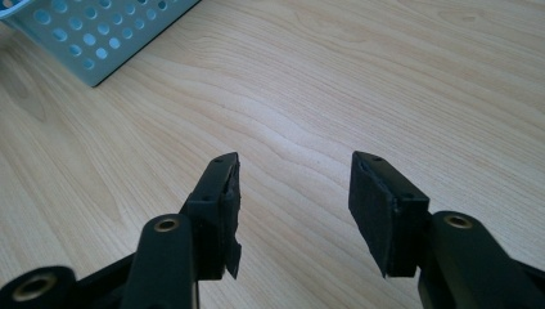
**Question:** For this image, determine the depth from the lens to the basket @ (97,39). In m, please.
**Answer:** 0.242

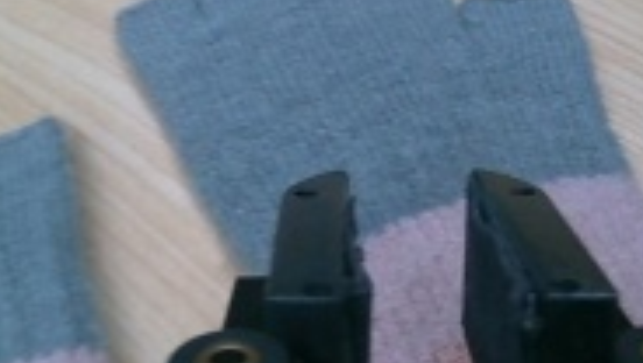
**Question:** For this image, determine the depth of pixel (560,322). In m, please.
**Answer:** 0.072

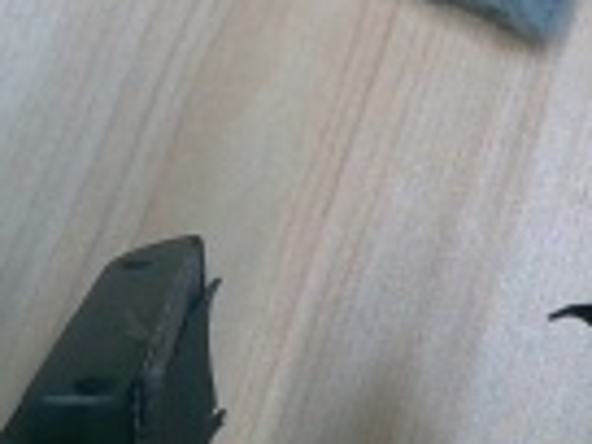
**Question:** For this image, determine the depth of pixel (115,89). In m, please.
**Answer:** 0.146

